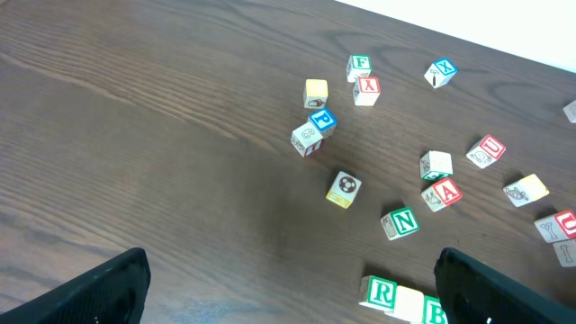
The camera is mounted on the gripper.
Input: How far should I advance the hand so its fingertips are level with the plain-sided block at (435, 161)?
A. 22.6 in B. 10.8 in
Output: B
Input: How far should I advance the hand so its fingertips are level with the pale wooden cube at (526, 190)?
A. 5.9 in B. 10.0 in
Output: B
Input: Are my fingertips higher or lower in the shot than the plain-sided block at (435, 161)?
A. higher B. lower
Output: B
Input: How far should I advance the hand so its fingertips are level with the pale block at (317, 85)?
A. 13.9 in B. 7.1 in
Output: A
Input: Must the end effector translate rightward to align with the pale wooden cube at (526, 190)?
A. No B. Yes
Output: B
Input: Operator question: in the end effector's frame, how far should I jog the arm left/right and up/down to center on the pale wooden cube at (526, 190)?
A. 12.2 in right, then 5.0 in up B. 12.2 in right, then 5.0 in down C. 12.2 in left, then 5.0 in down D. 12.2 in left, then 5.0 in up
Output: B
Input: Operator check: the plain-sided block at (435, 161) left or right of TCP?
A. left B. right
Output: B
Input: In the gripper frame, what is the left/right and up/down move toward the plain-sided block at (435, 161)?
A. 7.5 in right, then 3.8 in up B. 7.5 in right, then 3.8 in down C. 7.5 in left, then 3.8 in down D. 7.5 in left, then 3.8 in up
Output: B
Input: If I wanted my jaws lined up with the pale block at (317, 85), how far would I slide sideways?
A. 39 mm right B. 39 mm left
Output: A
